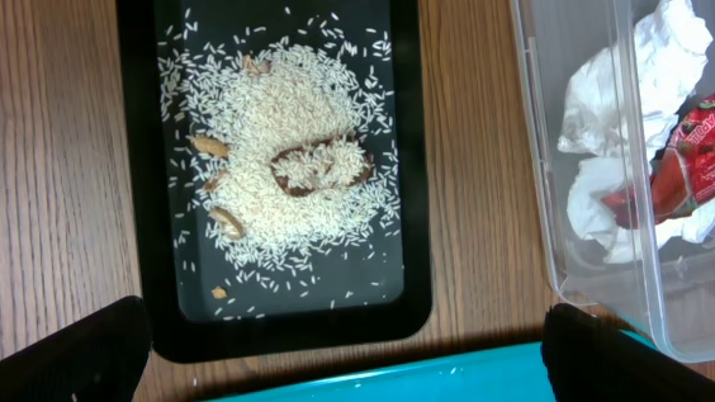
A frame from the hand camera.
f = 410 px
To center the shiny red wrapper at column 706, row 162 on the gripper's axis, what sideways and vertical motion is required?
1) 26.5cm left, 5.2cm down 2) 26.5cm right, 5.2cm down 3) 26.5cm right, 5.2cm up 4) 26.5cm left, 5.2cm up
2

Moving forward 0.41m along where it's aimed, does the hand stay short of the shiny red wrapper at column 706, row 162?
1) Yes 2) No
2

